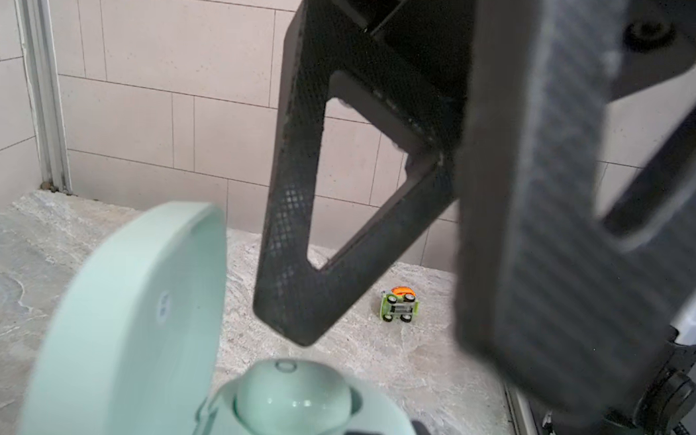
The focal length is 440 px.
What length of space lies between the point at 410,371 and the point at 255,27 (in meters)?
0.47

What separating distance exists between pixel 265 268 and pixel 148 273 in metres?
0.04

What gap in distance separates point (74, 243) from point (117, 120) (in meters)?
0.21

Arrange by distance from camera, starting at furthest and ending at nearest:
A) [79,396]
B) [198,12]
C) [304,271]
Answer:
1. [198,12]
2. [304,271]
3. [79,396]

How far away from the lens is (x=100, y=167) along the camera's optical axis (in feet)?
2.42

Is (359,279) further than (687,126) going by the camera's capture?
Yes

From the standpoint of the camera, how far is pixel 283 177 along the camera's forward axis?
0.10 metres

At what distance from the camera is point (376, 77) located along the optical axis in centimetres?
11.6

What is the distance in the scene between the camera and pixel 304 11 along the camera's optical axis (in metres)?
0.11

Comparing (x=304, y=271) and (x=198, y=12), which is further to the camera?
(x=198, y=12)

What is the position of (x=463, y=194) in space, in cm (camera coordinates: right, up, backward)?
(1.3, 0.3, -5.3)

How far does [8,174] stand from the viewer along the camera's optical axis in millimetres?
652

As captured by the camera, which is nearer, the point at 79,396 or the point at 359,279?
the point at 79,396

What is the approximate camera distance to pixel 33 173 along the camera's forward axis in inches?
27.82

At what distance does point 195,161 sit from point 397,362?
44.3 cm

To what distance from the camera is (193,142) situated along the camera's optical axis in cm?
70.2

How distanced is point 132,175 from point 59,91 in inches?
6.78

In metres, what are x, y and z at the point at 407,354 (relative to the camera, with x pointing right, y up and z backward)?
(0.063, -0.143, -0.517)

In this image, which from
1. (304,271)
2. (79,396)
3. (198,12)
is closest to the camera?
(79,396)

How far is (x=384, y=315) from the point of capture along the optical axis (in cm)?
56.2

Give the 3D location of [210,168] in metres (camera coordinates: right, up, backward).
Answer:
(-0.233, 0.076, -0.720)

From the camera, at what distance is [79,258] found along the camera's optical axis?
22.01 inches

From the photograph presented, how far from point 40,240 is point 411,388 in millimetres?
518
